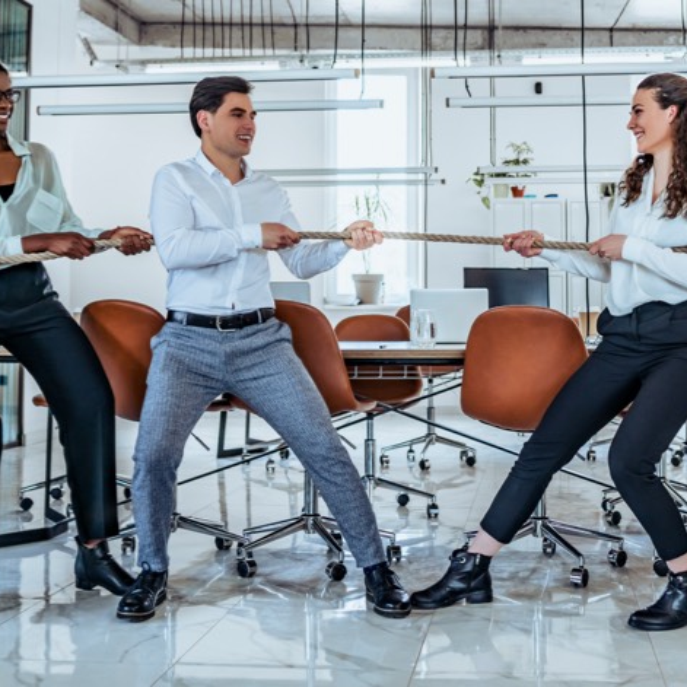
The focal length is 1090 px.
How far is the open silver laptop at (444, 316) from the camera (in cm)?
548.8
